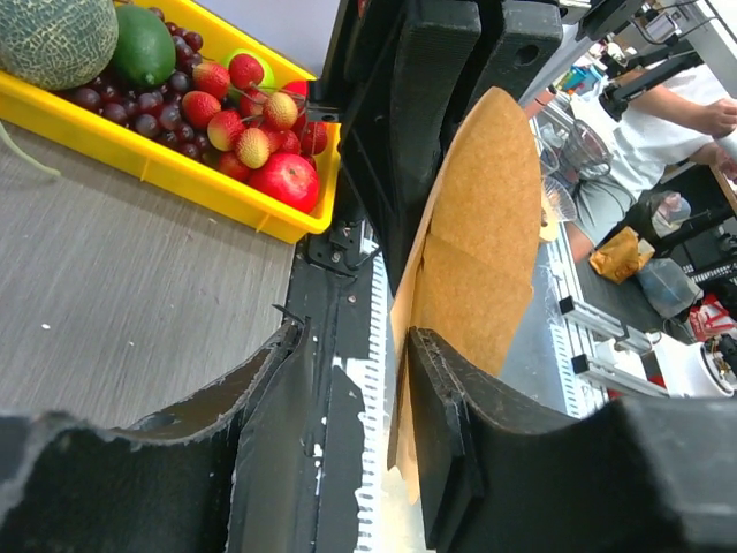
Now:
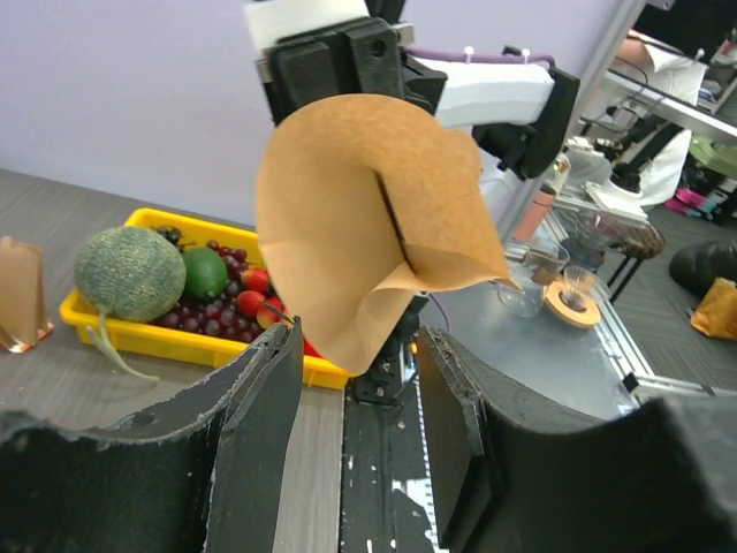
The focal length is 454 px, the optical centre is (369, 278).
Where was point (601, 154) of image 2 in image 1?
[603, 68]
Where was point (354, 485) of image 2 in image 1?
hidden
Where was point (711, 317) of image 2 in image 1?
[607, 258]
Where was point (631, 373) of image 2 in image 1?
[569, 298]
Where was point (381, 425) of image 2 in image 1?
[330, 294]
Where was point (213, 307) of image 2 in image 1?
[151, 98]
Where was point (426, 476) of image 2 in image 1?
[368, 358]
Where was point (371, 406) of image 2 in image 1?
[323, 270]
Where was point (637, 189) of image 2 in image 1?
[618, 118]
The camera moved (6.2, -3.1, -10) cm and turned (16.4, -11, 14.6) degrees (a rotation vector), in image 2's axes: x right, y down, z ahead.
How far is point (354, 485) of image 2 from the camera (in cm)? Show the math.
Same point in image 1: hidden, so can't triangulate
Depth ~ 52.2 cm
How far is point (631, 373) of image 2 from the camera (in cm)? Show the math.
Same point in image 1: (569, 298)
Lens distortion: small
With the camera's turn undone = (569, 298) rotated by (-16.4, 11, -14.6) degrees = (711, 369)
Shift in x = 711 - 631 = 80 px
Pixels from centre = 711 - 369 = 342 px
Depth = (focal length * move right - pixels from centre * move ahead) / shift = (454 * 6.2 - 342 * (-10)) / 80 = (2814.8 - (-3420)) / 80 = 6234.8 / 80 = 77.9 cm
